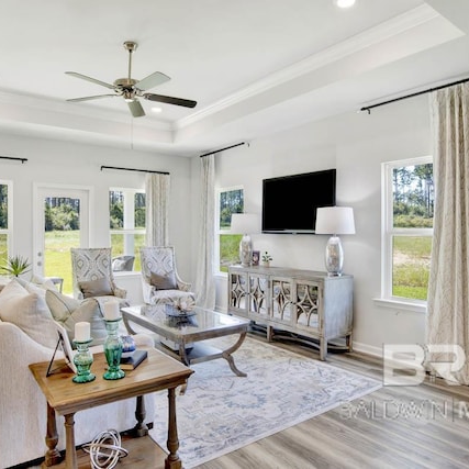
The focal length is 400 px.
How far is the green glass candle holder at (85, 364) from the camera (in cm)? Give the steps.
Opposite edges: (80, 341), (84, 383)
Real size ≈ 20.1 cm
Size in pixels = √((84 − 80)² + (383 − 341)²) = 42 px
Distance = focal length × real size / size in pixels = 400 × 20.1 / 42 = 191.4 cm
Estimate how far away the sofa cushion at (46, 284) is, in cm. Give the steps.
Opposite edges: (32, 277), (59, 290)
Real size ≈ 30.8 cm
Size in pixels = √((59 − 32)² + (290 − 277)²) = 30 px
Distance = focal length × real size / size in pixels = 400 × 30.8 / 30 = 410.7 cm
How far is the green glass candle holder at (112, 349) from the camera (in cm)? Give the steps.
Opposite edges: (114, 319), (114, 380)
Real size ≈ 29.6 cm
Size in pixels = 380 − 319 = 61 px
Distance = focal length × real size / size in pixels = 400 × 29.6 / 61 = 194.1 cm
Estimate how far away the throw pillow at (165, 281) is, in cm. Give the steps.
Opposite edges: (149, 281), (177, 281)
Real size ≈ 40.2 cm
Size in pixels = 177 − 149 = 28 px
Distance = focal length × real size / size in pixels = 400 × 40.2 / 28 = 574.3 cm
